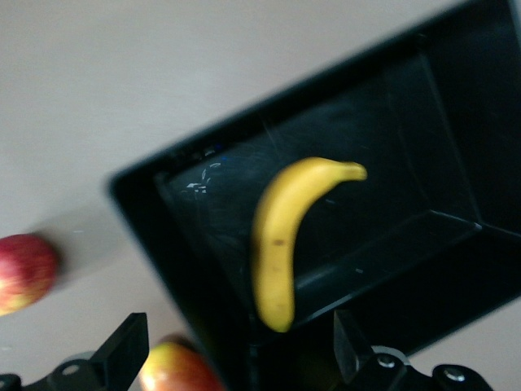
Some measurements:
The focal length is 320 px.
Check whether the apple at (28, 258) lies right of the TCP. nope
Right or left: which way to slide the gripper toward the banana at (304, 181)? right
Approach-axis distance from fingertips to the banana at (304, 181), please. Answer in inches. 5.4 in
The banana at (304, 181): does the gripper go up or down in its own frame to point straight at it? up
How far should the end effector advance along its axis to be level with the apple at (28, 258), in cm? 9.4 cm
